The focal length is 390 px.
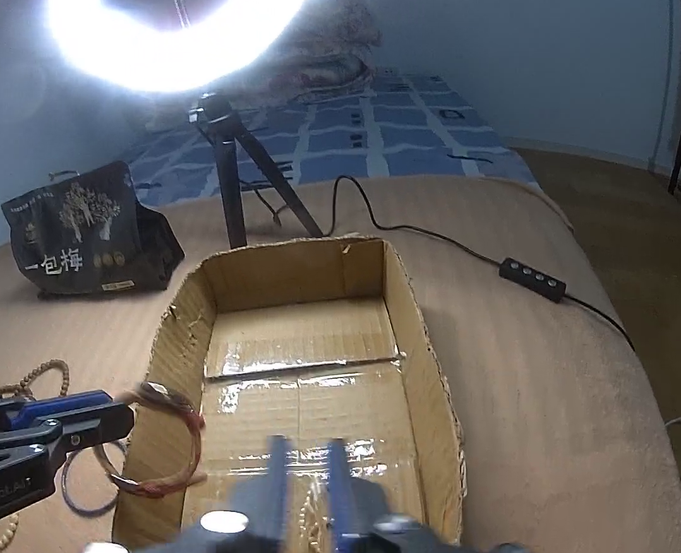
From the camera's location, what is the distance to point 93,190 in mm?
351

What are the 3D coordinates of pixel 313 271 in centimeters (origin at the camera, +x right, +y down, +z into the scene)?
(-2.4, -0.5, 33.8)

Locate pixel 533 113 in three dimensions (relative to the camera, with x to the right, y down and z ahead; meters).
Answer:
(0.864, -0.757, 1.480)

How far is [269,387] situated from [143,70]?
1.009ft

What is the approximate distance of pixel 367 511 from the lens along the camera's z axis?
0.077m

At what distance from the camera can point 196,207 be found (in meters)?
0.560

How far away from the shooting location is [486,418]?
250 mm

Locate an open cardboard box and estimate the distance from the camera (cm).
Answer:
[424, 350], 23.3 cm

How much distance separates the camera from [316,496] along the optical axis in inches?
8.24

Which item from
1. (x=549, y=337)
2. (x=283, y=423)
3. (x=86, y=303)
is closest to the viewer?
(x=283, y=423)

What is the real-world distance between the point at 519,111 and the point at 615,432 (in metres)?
1.629

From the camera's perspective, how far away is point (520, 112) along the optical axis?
148.5 cm

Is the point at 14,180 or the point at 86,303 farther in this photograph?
the point at 14,180

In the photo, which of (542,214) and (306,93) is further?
(306,93)

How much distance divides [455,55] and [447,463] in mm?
1618

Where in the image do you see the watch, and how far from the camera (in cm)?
[165,444], 21.3 cm

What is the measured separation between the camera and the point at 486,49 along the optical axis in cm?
132.6

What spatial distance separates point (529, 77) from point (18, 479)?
6.056 ft

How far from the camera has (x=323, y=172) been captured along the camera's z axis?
0.624m
